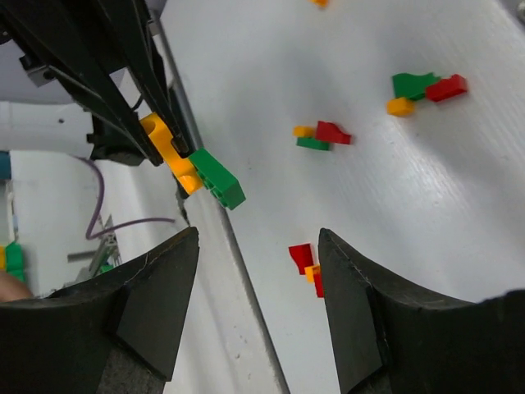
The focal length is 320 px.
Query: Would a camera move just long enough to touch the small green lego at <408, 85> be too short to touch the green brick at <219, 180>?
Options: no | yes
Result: no
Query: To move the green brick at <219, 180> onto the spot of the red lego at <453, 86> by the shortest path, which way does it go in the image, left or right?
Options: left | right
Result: right
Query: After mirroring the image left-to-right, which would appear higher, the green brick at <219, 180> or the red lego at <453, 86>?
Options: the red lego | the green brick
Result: the red lego
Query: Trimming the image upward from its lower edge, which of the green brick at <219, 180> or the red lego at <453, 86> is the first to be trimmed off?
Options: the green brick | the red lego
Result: the green brick
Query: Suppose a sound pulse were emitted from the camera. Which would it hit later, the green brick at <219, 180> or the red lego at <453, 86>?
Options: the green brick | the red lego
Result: the red lego
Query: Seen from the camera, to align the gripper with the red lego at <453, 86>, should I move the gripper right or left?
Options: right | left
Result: right
